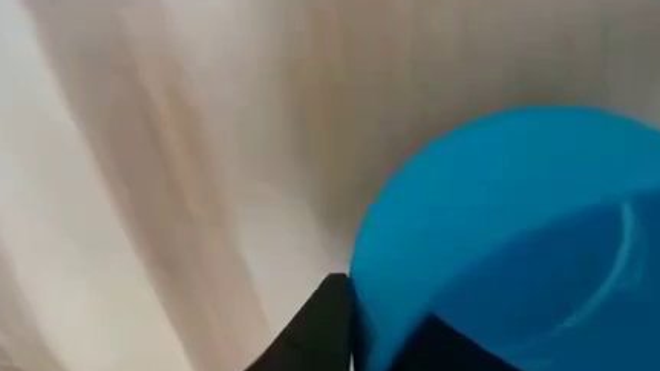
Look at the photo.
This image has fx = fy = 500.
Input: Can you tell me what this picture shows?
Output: A blurry close-up of a rounded blue object that looks like a cup or bowl, with black gripper fingers at its edge, above a light wood-look surface.
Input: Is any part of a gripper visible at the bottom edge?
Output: Yes, dark gripper parts.
Input: How far back from pixel (92, 85) is pixel (25, 321) along the optical axis, in centimetres? Round it. Leave out the unit.
Output: 2
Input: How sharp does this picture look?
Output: It is quite blurry, with soft edges and little fine detail.
